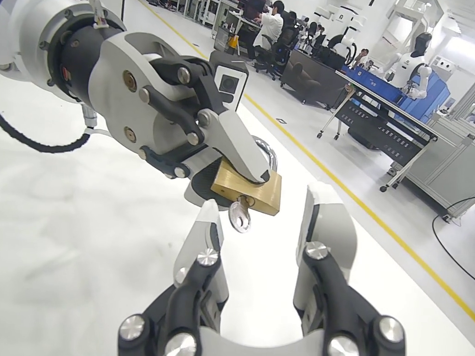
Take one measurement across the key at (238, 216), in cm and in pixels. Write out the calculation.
Actual span ≈ 1.9 cm
Edges: (236, 201), (242, 233)
Apparent span = √((242 − 236)² + (233 − 201)²) = 33 px
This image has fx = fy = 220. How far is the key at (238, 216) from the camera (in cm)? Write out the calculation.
Distance from the camera = focal length × actual span / apparent span = 220 × 1.9 / 33 = 12.7 cm
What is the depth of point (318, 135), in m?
2.938
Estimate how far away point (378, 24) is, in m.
4.573
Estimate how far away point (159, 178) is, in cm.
33.6
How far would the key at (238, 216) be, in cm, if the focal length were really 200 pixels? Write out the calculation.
Distance from the camera = focal length × actual span / apparent span = 200 × 1.9 / 33 = 11.5 cm
